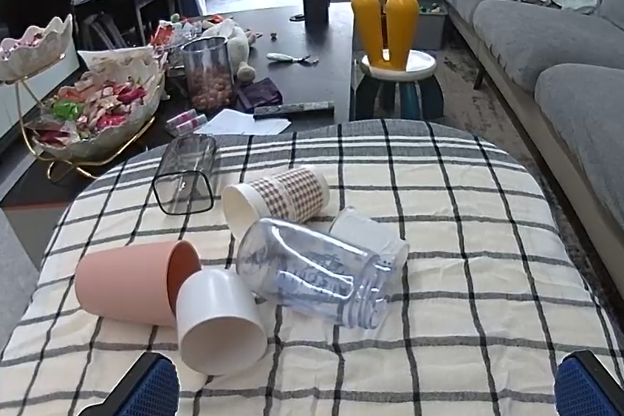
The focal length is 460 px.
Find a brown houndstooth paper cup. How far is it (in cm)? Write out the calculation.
Pixel: (295, 193)
Edges: (225, 215), (328, 186)
Size in the image = sqrt((328 - 225)^2 + (215 - 186)^2) = 107 px
Real size ≈ 10.7 cm
Depth = focal length * real size / size in the image = 460 * 10.7 / 107 = 46.0 cm
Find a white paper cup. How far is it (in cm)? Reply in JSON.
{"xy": [218, 319], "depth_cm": 30.1}
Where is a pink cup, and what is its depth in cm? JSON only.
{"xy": [131, 283], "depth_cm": 33.2}
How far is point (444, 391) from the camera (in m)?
0.32
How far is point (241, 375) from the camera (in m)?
0.33
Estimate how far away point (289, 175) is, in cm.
43.9
